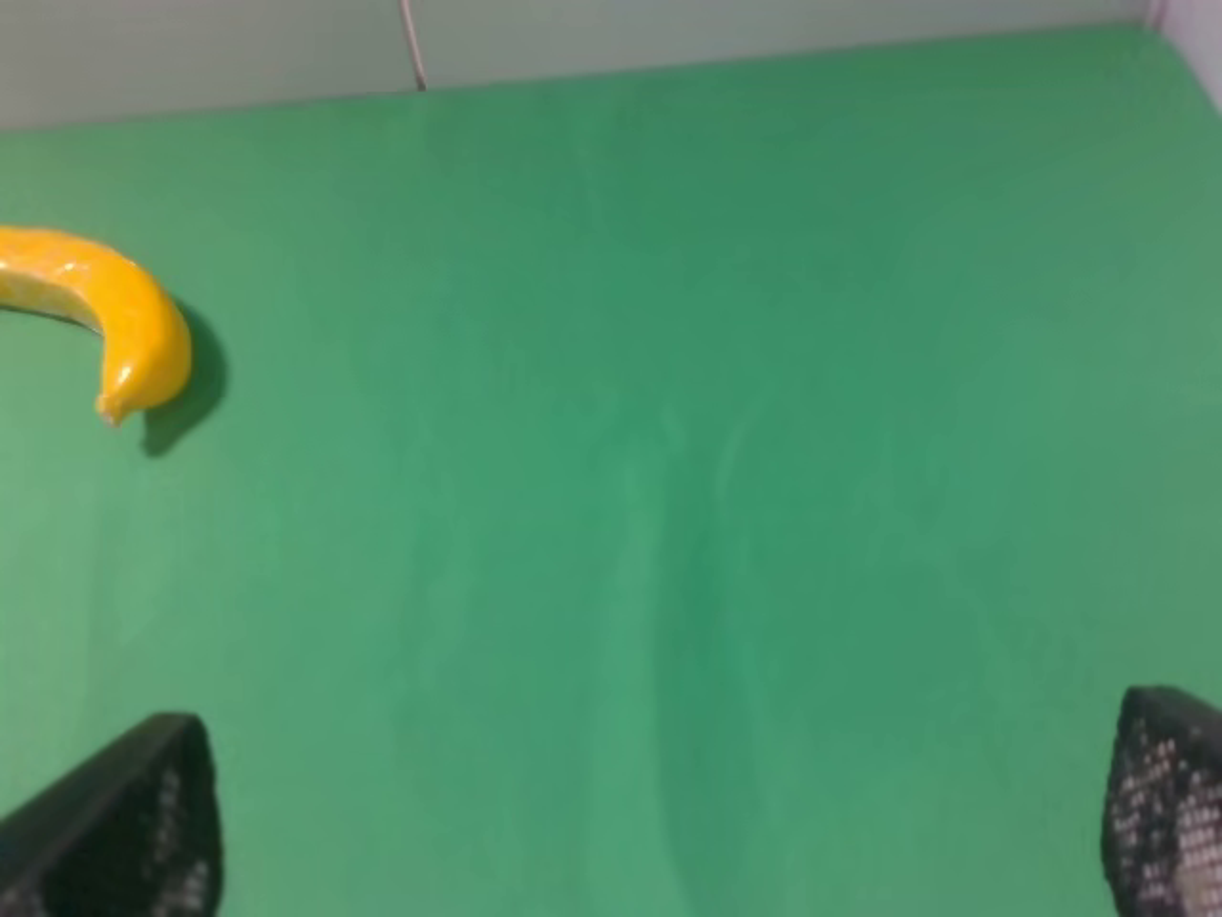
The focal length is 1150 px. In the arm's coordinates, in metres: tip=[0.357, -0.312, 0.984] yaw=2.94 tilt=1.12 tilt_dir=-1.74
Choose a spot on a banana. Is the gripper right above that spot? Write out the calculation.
Banana: at (104, 325)
Going straight down, the gripper lands: below the picture
Offset right in the picture ~ -0.222 m
Offset up in the picture ~ 0.306 m
Picture right, in the arm's axes = (cos(yaw), sin(yaw)) = (cos(2.94), sin(2.94)) = (-0.980, 0.200)
Picture up, in the arm's axes = (-sin(yaw), cos(yaw)) = (-0.200, -0.980)
Move = offset right * picture right + offset up * picture up = -0.222 * (-0.980, 0.200) + 0.306 * (-0.200, -0.980) = (0.156, -0.344) m
Target = tip + move = (0.357, -0.312) + (0.156, -0.344) = (0.513, -0.656) m
Length of the move = sqrt(0.156**2 + (-0.344)**2) = 0.378 m
Lined up (within 0.02 m)? 0.378 >= 0.02, so no
